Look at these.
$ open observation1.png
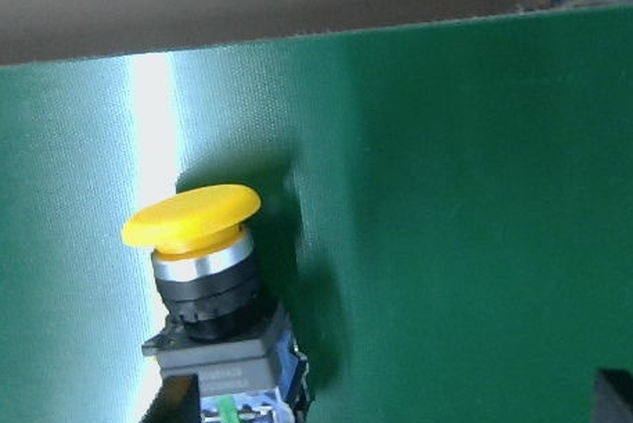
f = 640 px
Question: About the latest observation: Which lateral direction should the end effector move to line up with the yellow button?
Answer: left

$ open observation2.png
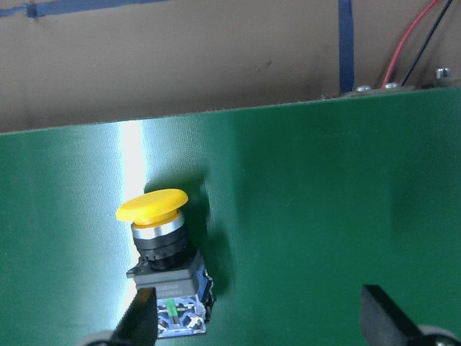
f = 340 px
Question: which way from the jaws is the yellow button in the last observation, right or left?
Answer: left

